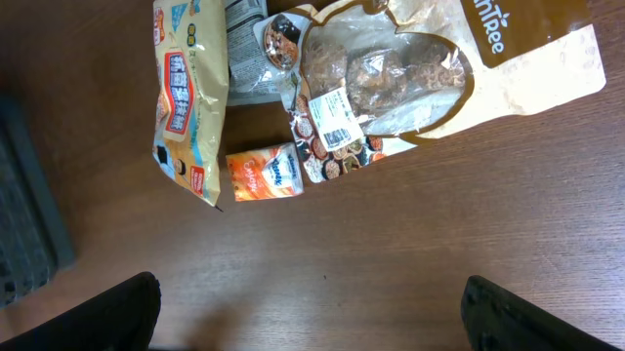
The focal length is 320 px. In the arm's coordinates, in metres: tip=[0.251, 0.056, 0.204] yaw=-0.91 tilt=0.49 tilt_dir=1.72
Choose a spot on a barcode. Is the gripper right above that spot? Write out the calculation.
Barcode: at (335, 136)
Going straight down, the gripper lands at: (411, 171)
Offset right in the picture ~ -0.065 m
Offset up in the picture ~ 0.030 m
Picture right, in the arm's axes = (cos(yaw), sin(yaw)) = (cos(-0.91), sin(-0.91)) = (0.614, -0.790)
Picture up, in the arm's axes = (-sin(yaw), cos(yaw)) = (0.790, 0.614)
Move = offset right * picture right + offset up * picture up = -0.065 * (0.614, -0.790) + 0.030 * (0.790, 0.614) = (-0.016, 0.070) m
New position = tip + move = (0.251, 0.056) + (-0.016, 0.070) = (0.235, 0.126) m
Length of the move = sqrt((-0.016)**2 + 0.070**2) = 0.072 m
Lined up (within 0.02 m)? 0.072 >= 0.02, so no
